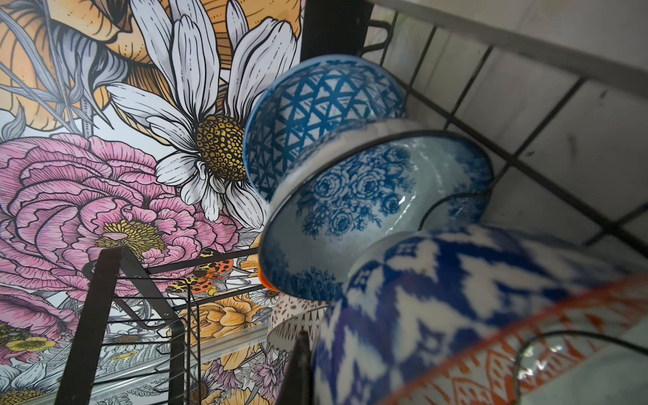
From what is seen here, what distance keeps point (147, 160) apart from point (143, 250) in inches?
7.01

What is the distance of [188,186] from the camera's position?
1.150ft

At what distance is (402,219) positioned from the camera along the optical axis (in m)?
0.154

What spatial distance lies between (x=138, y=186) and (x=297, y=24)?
294mm

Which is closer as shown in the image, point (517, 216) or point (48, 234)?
point (517, 216)

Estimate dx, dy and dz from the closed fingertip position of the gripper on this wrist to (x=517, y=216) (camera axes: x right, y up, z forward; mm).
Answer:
(100, 50, 18)

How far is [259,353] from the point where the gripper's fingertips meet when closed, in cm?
77.0

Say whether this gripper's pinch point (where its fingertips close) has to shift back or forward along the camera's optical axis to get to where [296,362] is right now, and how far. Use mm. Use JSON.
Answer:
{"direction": "back", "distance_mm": 20}

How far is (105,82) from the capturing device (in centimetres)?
24.0

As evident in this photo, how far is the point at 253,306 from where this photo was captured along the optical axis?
26.73 inches

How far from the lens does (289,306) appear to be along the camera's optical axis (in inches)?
7.09

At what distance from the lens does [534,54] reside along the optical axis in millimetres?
99

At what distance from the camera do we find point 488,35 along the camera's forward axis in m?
0.113

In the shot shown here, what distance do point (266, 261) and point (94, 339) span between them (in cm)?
16.2

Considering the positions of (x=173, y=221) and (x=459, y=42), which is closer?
(x=459, y=42)

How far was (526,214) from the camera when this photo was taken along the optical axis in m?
0.108

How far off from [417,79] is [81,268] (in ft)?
1.790

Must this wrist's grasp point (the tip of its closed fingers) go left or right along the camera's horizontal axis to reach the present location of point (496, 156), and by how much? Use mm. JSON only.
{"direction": "right", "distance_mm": 94}

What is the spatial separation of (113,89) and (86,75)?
22mm

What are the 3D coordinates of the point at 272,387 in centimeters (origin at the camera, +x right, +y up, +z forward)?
(-13.6, -49.0, 68.6)

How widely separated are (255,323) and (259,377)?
0.475ft

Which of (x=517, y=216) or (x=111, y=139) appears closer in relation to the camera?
(x=517, y=216)

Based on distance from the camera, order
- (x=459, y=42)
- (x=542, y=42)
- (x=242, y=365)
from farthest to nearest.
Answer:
1. (x=242, y=365)
2. (x=459, y=42)
3. (x=542, y=42)

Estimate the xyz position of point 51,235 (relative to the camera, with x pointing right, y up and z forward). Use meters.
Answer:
(-0.385, -0.027, 0.328)

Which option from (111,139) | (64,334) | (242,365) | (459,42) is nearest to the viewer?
(459,42)

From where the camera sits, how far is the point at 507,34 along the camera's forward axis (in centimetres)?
10.7

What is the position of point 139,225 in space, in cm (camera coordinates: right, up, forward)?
(-28.7, -1.6, 36.6)
